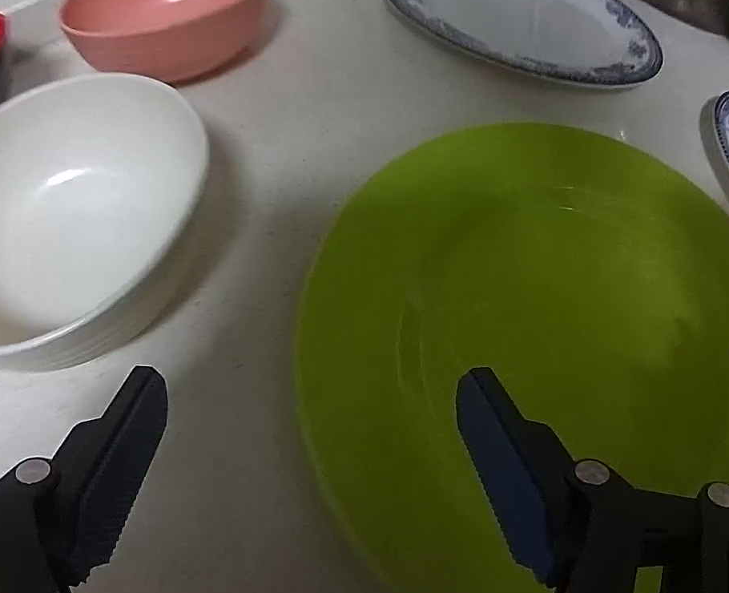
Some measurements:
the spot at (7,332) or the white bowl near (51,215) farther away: white bowl near (51,215)
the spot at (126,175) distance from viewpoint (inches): 7.2
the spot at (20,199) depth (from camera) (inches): 6.6
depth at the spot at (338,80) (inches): 9.7
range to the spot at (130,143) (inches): 6.9
